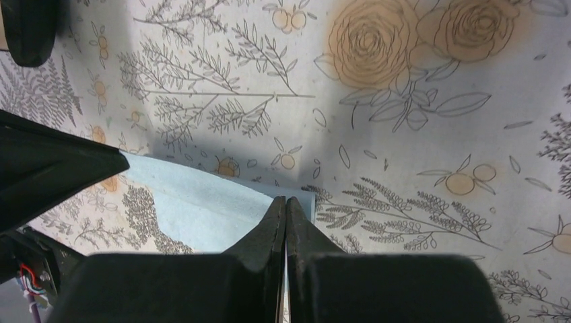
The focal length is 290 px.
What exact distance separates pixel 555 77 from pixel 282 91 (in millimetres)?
116

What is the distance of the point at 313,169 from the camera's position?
0.17 meters

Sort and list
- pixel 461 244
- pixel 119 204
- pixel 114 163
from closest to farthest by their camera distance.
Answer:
pixel 461 244 < pixel 114 163 < pixel 119 204

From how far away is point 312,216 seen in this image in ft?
0.57

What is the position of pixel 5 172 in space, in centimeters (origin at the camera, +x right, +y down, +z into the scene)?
(-15.3, 0.4, 15.6)

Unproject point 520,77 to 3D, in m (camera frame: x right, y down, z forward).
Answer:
(0.091, -0.034, 0.113)

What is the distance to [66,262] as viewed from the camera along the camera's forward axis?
1.192 feet

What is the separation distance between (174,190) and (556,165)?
0.22 metres

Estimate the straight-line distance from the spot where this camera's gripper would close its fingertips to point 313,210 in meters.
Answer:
0.03

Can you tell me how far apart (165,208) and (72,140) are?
86 mm

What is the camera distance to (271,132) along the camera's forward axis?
172mm

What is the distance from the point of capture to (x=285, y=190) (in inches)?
7.07

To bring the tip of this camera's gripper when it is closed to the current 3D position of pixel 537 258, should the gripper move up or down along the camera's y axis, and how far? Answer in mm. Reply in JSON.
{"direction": "down", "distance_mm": 23}

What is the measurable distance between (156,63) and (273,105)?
9.3 cm

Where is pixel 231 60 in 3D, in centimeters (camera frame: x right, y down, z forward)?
(-3.3, -6.1, 17.0)

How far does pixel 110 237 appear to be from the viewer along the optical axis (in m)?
0.30

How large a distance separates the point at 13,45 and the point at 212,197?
16.1 cm

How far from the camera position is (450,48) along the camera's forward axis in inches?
4.73

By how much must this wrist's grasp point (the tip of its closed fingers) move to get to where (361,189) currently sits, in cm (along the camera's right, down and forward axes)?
(4.0, -0.5, 0.7)

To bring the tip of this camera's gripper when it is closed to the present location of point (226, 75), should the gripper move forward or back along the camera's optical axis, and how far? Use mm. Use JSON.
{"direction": "forward", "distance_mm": 24}

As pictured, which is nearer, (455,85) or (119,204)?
(455,85)

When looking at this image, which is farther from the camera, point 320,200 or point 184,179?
point 184,179

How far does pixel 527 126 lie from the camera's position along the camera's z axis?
116 mm

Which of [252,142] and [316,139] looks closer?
[316,139]

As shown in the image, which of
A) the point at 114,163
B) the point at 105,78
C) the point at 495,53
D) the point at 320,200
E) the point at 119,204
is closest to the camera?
the point at 495,53

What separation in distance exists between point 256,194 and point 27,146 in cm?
12.6

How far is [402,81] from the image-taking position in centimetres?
13.2
